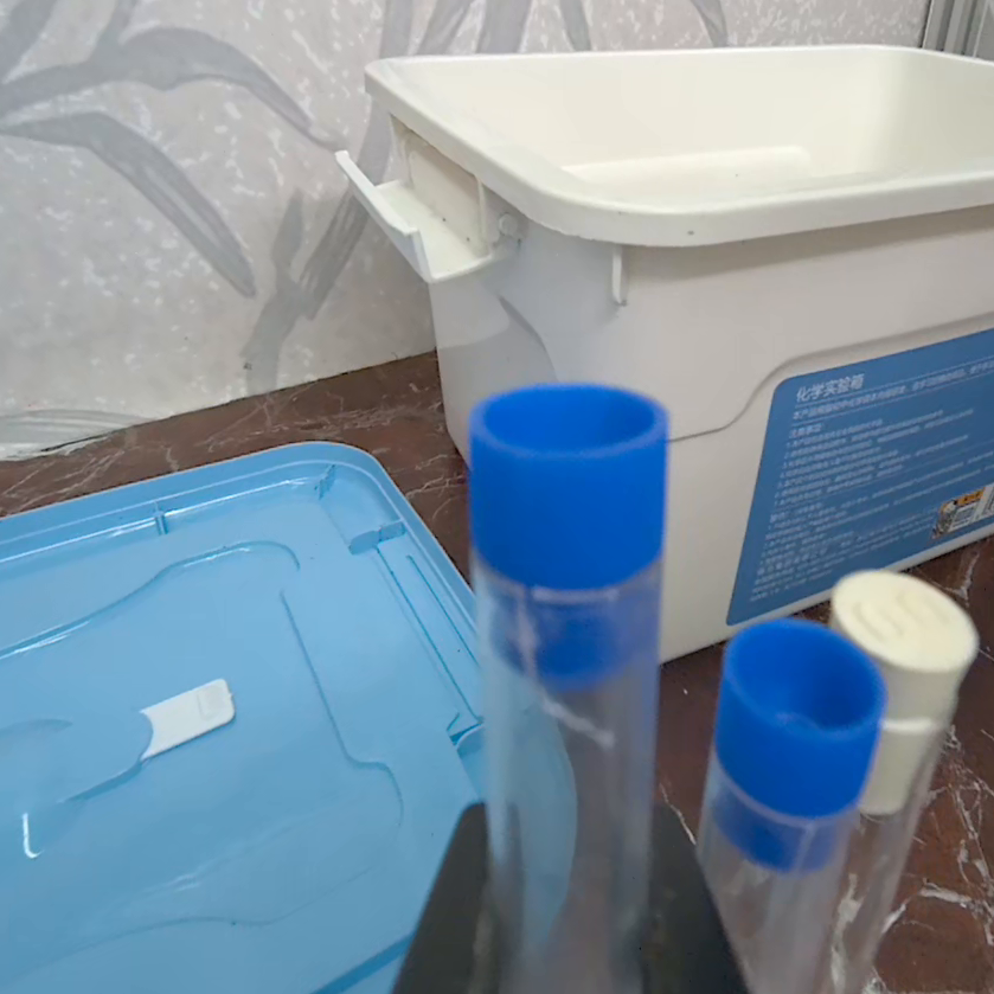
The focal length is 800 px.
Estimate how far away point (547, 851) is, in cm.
6.5
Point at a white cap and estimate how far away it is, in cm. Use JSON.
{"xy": [897, 616], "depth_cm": 8.8}
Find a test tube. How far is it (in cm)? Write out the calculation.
Pixel: (574, 902)
Endpoints: (485, 748), (654, 748)
Span in pixels = 654 - 485 = 169 px
Physical span ≈ 1.4 cm
Distance from the camera = focal length × physical span / span in pixels = 800 × 1.4 / 169 = 6.6 cm
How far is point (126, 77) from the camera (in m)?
0.399
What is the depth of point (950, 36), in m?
0.692
